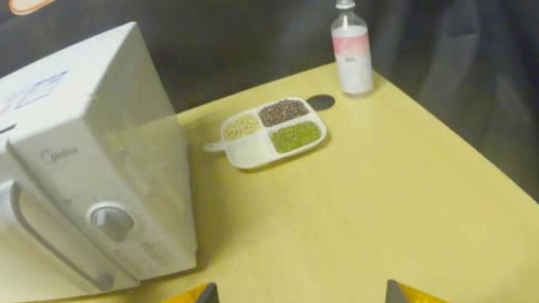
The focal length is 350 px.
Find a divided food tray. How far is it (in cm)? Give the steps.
Location: (273, 129)
Opposite edges: (212, 151), (319, 117)
Span in the image = √((319 − 212)² + (151 − 117)²) = 112 px
Actual span ≈ 17.8 cm
Distance = focal length × actual span ÷ span in the image = 350 × 17.8 ÷ 112 = 55.6 cm
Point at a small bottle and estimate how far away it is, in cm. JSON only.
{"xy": [347, 28], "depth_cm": 51.7}
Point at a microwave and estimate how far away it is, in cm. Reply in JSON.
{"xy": [49, 157], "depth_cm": 22.8}
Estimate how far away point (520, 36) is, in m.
0.65
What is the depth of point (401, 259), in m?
0.34
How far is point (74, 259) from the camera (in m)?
0.28
